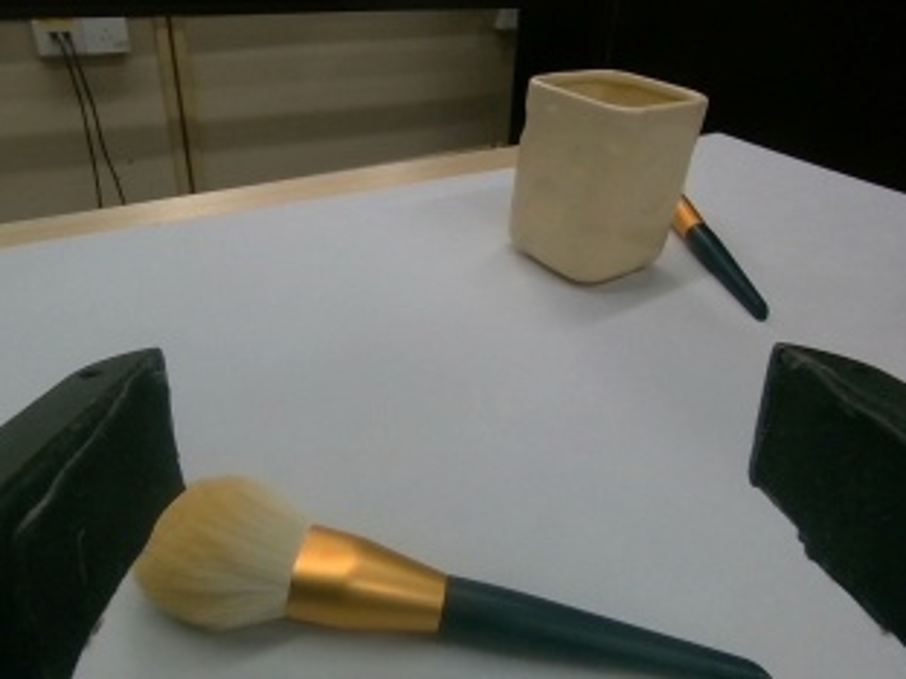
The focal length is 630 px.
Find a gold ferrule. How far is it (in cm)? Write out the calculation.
Location: (364, 587)
Edges: (293, 568), (442, 606)
Span in the image = sqrt((442 - 293)^2 + (606 - 568)^2) = 154 px
Real span ≈ 4.7 cm
Depth = focal length * real span / span in the image = 630 * 4.7 / 154 = 19.2 cm
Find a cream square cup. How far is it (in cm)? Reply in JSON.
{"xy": [611, 120], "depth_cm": 32.6}
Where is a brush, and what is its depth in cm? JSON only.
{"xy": [239, 567], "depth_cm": 18.5}
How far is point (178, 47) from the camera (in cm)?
136.9
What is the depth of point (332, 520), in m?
0.236
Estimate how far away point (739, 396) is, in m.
0.309
